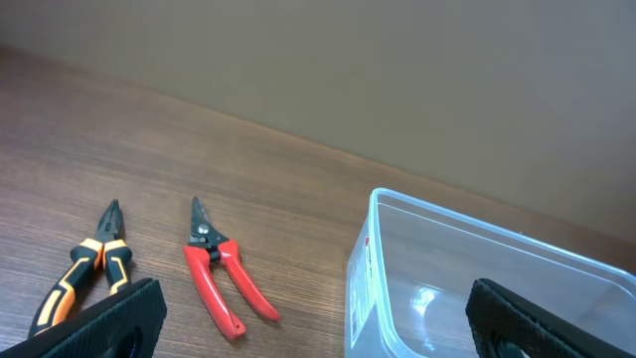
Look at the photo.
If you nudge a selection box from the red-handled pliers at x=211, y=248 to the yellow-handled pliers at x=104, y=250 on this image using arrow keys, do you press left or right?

left

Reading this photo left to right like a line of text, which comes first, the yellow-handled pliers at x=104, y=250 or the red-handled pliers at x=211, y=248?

the yellow-handled pliers

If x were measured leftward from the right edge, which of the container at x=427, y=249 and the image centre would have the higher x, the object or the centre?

the centre

